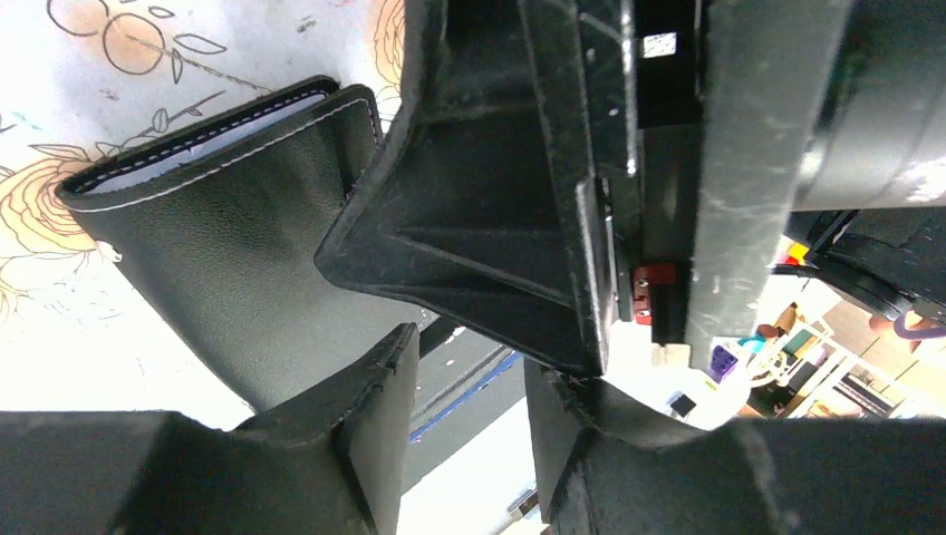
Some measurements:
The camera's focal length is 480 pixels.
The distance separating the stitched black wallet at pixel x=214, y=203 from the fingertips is 0.08 metres.
